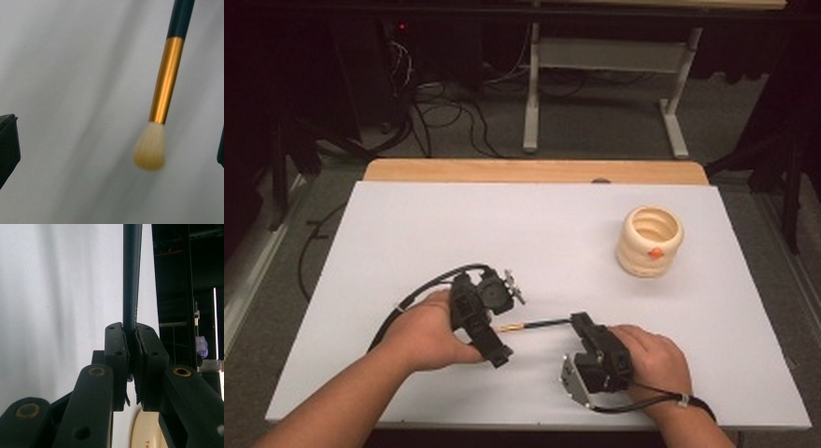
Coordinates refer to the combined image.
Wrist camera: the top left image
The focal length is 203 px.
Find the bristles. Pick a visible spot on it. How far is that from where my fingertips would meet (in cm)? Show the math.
Where the fingertips would meet: at (115, 125), depth ≈ 11.4 cm
Bristles: at (150, 147), depth ≈ 15.0 cm
Forward = object depth − fingertip depth = 15.0 − 11.4 = 3.6 cm
Right of the fingertips ≈ 2.9 cm
Down from the fingertips ≈ 1.9 cm
Straight-line distance = √(forward² + right² + down²) = √(3.6² + 2.9² + 1.9²) = 5.0 cm
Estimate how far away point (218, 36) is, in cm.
14.5
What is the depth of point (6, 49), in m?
0.157
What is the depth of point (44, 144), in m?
0.156
